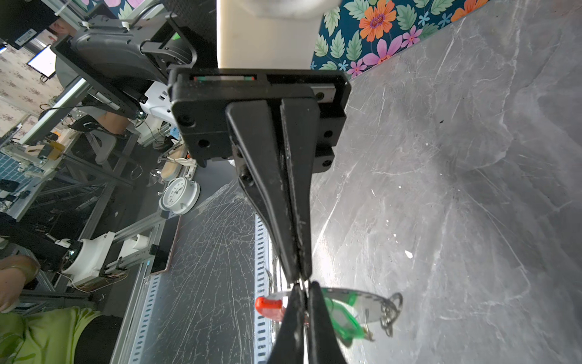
Camera-to-green tag near x=343, y=318 range?
Answer: Approx. 150 mm
Need to know how much deeper point x=205, y=148 is than point x=286, y=179.
Answer: Approx. 29 mm
I'd like the distance from the camera to point x=289, y=321.
Answer: Approx. 69 mm
Check: point x=217, y=249 nearer than 1000 mm to camera? Reply YES or NO.
Answer: YES
